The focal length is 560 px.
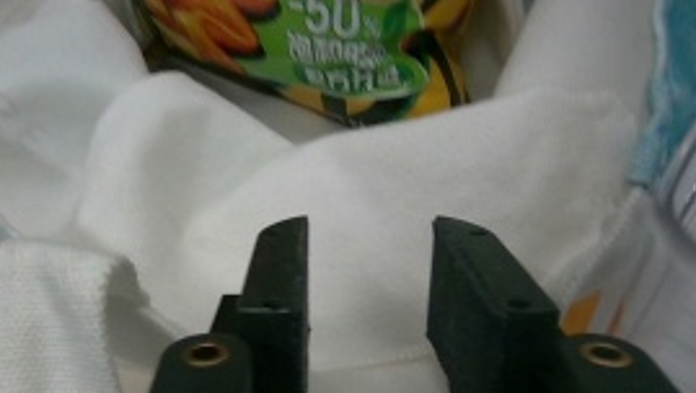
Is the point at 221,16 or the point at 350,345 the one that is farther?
the point at 221,16

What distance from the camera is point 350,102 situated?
17.9 centimetres

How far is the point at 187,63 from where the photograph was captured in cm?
20.7

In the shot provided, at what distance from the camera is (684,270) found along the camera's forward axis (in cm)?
15.6

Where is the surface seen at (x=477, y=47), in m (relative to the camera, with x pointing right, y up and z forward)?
(0.043, 0.050, 0.194)

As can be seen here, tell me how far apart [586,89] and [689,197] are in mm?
63

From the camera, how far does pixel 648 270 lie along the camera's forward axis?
15.7 cm

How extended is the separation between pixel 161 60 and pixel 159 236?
0.09m

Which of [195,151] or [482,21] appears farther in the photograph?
[482,21]

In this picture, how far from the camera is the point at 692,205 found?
0.17 metres

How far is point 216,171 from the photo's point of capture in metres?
0.16

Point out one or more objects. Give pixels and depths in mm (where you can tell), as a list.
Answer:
- tote handle strap (42,319)
- chip bag (316,9): 163 mm

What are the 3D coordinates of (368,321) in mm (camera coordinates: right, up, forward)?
(4, -28, 123)

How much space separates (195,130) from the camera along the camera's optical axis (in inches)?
6.30

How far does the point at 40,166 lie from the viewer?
0.17 metres

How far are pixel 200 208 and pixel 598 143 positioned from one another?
0.339 feet

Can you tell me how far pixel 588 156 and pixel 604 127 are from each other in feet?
0.04

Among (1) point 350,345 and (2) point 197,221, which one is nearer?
(1) point 350,345
